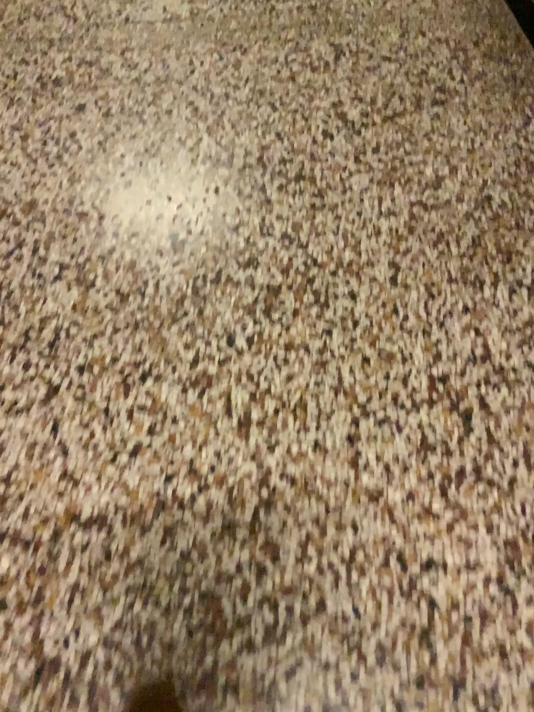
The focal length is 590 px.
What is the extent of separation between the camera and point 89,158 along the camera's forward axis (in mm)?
1553

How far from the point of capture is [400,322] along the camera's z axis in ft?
4.36

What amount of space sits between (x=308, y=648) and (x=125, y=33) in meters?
1.79

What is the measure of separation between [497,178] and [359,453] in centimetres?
90

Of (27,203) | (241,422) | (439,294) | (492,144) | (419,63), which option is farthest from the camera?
(419,63)

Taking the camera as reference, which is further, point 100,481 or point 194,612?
point 100,481

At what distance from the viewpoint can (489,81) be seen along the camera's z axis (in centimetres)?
181

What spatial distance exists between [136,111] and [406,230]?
826mm

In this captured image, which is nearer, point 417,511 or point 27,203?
point 417,511

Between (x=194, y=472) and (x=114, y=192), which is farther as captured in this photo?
(x=114, y=192)

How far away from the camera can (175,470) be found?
1.14 metres

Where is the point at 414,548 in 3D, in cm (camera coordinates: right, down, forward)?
(27, 36, 108)

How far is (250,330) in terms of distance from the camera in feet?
4.27

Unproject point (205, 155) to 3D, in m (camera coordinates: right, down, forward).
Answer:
(-0.16, -0.52, 1.58)

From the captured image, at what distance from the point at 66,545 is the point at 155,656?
9.8 inches

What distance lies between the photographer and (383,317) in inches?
52.6

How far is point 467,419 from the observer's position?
1.22 meters

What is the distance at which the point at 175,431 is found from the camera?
1178 millimetres

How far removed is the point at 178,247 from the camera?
1.41m

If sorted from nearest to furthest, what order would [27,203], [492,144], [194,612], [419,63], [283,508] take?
[194,612]
[283,508]
[27,203]
[492,144]
[419,63]

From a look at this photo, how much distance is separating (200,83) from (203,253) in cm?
64

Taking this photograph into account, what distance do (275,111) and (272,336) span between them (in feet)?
2.48

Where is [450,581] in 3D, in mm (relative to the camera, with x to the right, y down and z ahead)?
(330, 415, 1055)
